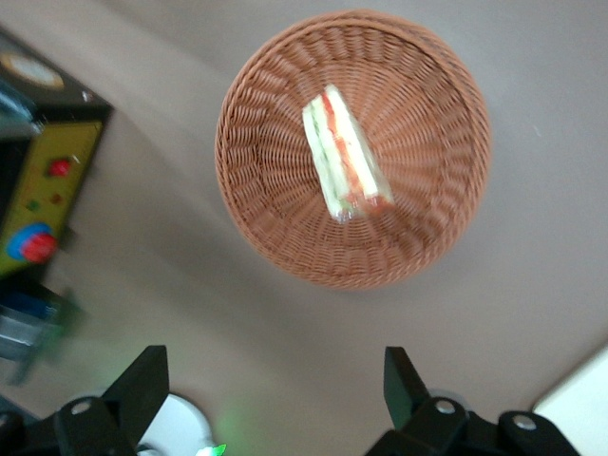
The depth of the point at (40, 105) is 371 millimeters.
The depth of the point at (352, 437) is 581 millimeters.
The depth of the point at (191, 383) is 605 millimeters.
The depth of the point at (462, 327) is 489 millimeters.
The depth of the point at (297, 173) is 453 millimeters.
